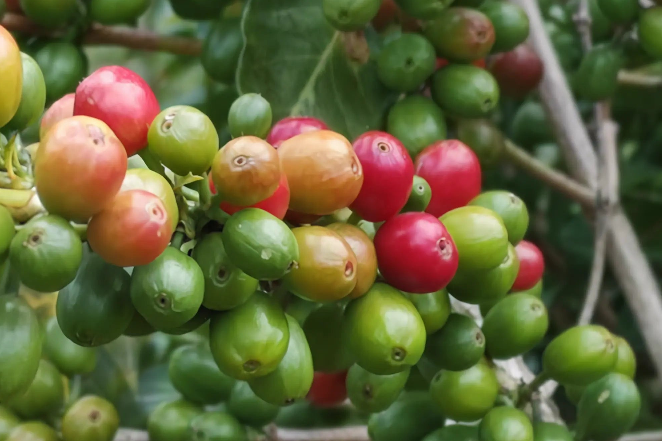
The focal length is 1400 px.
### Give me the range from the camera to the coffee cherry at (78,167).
19.4 centimetres

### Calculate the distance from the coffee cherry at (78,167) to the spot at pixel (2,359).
3.2 centimetres

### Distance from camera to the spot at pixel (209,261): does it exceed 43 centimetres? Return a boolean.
false

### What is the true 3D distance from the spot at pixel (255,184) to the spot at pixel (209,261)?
1.5 centimetres

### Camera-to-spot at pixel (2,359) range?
20.4 centimetres

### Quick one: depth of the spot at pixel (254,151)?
20.1 centimetres

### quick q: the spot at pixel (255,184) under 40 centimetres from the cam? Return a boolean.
true

